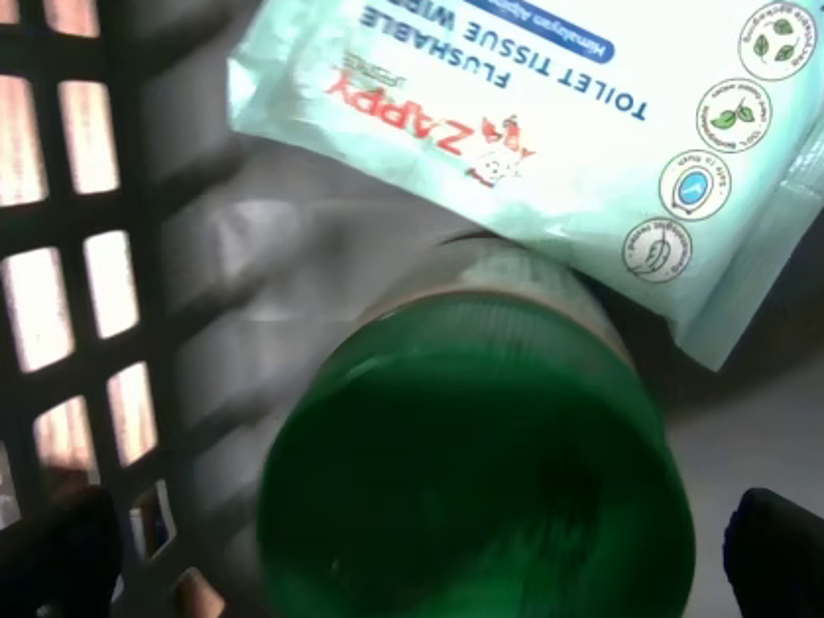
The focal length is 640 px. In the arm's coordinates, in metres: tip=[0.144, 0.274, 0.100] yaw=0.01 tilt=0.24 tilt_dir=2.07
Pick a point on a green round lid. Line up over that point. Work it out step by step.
Green round lid: at (476, 522)
Going straight down, the gripper lands at: (411, 524)
Error right in the picture ≈ 0.009 m
Error up in the picture ≈ 0.002 m
Picture right, in the arm's axes = (cos(yaw), sin(yaw)) = (cos(0.01), sin(0.01)) = (1.000, 0.010)
Picture up, in the arm's axes = (-sin(yaw), cos(yaw)) = (-0.010, 1.000)
Move = error right * picture right + error up * picture up = 0.009 * (1.000, 0.010) + 0.002 * (-0.010, 1.000) = (0.009, 0.002) m
New position = tip + move = (0.144, 0.274) + (0.009, 0.002) = (0.153, 0.276) m
Length of the move = sqrt(0.009^2 + 0.002^2) = 0.009 m
Lined up already (within 0.02 m)? 0.009 < 0.02, so yes
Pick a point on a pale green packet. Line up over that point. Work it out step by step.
Pale green packet: at (620, 97)
Going straight down, the gripper lands at: (411, 524)
Error right in the picture ≈ 0.035 m
Error up in the picture ≈ 0.065 m
Picture right, in the arm's axes = (cos(yaw), sin(yaw)) = (cos(0.01), sin(0.01)) = (1.000, 0.010)
Picture up, in the arm's axes = (-sin(yaw), cos(yaw)) = (-0.010, 1.000)
Move = error right * picture right + error up * picture up = 0.035 * (1.000, 0.010) + 0.065 * (-0.010, 1.000) = (0.034, 0.065) m
New position = tip + move = (0.144, 0.274) + (0.034, 0.065) = (0.178, 0.339) m
Length of the move = sqrt(0.034^2 + 0.065^2) = 0.073 m
Lined up already (within 0.02 m)? 0.073 >= 0.02, so no
